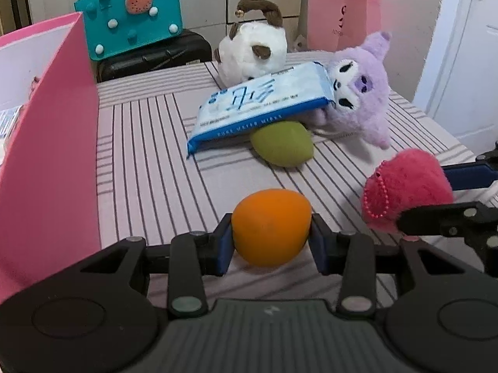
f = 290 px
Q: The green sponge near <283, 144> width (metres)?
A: 0.047 m
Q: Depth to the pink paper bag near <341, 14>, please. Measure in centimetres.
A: 86.4 cm
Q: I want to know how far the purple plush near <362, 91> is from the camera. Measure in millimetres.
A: 233 mm
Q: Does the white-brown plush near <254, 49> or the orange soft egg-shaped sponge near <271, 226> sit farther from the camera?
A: the white-brown plush
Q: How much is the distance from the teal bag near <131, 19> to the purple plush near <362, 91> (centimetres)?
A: 71.7 cm
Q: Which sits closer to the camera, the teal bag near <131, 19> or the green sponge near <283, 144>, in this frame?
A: the green sponge
